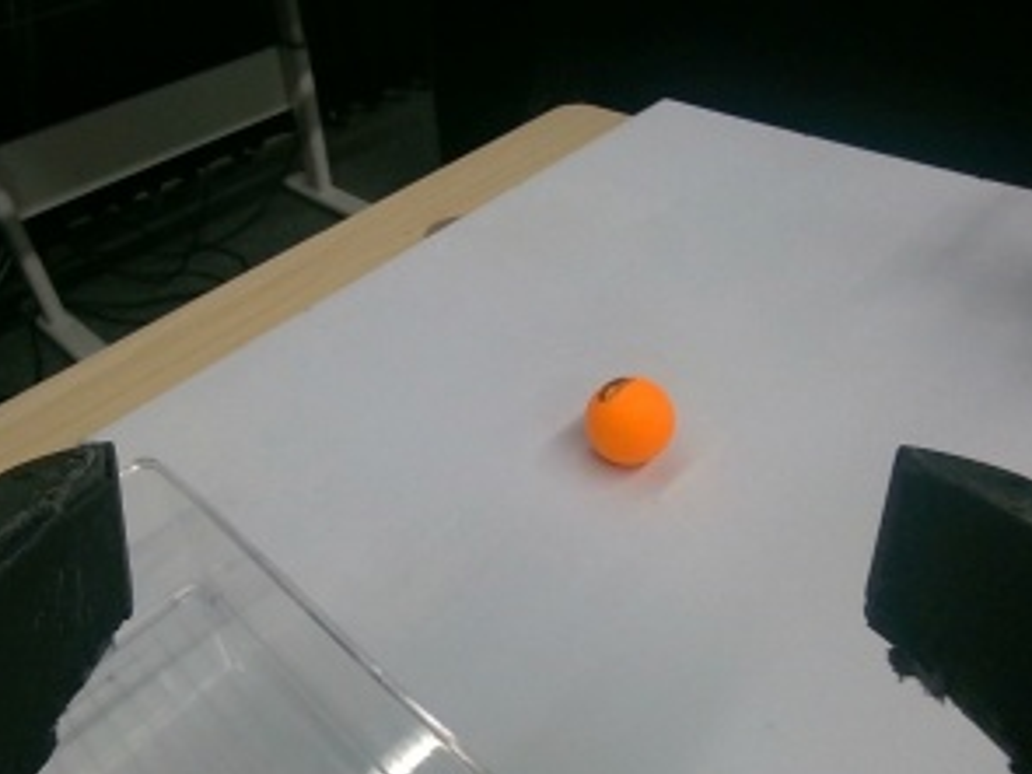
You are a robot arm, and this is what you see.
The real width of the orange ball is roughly 0.041m.
